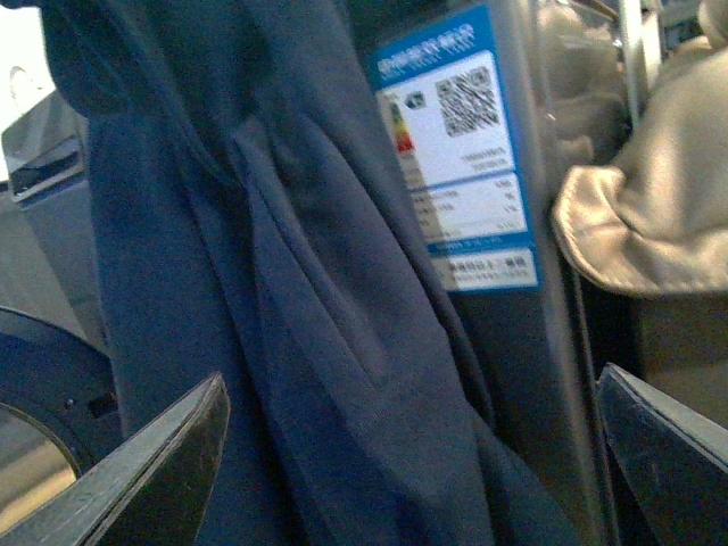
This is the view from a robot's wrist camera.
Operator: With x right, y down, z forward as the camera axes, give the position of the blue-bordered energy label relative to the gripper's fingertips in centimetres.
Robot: [4.0, -8.1, 12.2]
